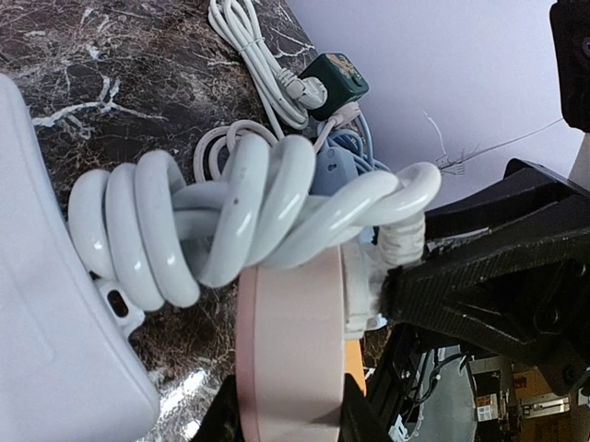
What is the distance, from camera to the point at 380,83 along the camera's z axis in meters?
0.502

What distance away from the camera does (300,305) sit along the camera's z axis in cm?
7.6

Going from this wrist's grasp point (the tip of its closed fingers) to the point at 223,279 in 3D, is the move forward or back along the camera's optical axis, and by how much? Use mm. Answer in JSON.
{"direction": "back", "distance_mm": 25}

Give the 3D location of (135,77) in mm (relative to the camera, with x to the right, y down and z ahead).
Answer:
(-111, -106, 198)

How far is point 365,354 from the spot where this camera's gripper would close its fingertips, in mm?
249

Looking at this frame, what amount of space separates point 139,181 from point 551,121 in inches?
24.21

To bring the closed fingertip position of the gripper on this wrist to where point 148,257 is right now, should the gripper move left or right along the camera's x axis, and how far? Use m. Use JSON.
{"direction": "left", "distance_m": 0.033}

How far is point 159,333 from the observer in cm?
16.2

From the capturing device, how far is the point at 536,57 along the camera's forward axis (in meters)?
0.357

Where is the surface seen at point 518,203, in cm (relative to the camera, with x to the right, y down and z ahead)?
(8.1, -0.6, 9.0)

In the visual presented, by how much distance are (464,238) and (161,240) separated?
8.2cm

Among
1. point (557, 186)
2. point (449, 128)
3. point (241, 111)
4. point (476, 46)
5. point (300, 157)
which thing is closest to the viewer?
point (300, 157)

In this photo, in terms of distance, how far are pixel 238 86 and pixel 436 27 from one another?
378mm

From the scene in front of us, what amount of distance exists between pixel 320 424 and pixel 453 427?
1.997 ft

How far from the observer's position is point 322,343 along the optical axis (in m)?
0.073

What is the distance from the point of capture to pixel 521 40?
1.168 ft

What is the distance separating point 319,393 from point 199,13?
13.70 inches

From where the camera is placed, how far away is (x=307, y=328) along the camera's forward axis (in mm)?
74

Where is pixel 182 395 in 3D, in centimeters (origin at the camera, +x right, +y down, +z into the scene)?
(-6.1, 10.1, 15.9)

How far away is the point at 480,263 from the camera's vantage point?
7.6 cm

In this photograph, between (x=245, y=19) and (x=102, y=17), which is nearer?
(x=102, y=17)

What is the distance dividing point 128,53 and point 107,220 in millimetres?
200

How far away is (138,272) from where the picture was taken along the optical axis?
0.065 m

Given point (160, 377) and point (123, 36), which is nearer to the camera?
point (160, 377)

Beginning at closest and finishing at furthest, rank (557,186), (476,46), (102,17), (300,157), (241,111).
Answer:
(300,157)
(557,186)
(102,17)
(241,111)
(476,46)

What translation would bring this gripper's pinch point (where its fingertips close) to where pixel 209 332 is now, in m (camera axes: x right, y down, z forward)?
(-0.051, 0.016, 0.095)
